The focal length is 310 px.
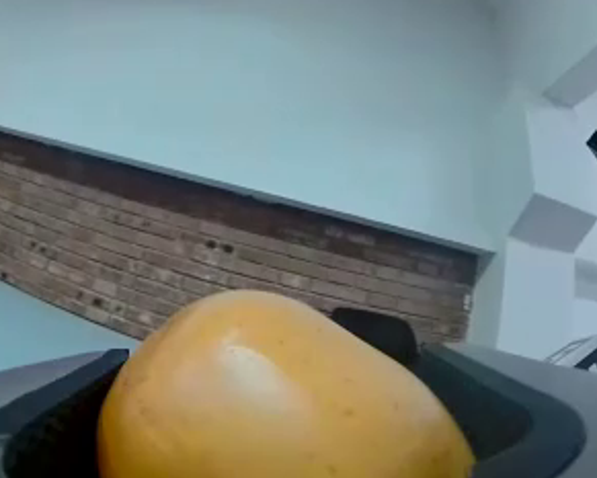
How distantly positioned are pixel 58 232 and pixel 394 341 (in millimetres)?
1398

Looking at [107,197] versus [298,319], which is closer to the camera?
[298,319]

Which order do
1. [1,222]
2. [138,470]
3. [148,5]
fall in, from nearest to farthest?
[138,470], [1,222], [148,5]

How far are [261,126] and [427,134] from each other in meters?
0.709

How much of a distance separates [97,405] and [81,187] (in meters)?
1.414

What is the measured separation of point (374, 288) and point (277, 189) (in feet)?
1.809

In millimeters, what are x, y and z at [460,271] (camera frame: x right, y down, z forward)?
(711, 154, 1300)

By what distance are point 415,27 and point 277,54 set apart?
764 mm

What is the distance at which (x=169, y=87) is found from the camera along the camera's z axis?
1132 mm

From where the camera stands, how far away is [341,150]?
3.857 ft

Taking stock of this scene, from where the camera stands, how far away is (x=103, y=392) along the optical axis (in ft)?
0.268

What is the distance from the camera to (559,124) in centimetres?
109.0

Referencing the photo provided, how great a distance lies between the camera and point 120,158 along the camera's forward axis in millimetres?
1088

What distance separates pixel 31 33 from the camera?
1.079 metres

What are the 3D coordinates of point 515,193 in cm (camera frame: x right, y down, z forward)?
(87.7, -16.1, 111.2)

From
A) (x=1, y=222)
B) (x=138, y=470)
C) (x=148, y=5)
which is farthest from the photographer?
(x=148, y=5)

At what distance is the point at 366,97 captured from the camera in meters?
1.229

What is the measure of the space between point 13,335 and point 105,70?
1.131 meters

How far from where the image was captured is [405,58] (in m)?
1.294

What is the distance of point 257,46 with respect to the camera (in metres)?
1.211

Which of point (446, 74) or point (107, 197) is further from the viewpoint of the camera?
point (446, 74)

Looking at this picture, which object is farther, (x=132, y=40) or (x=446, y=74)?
(x=446, y=74)

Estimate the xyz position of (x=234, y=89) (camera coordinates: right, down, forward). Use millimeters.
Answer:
(-259, -617, 1165)
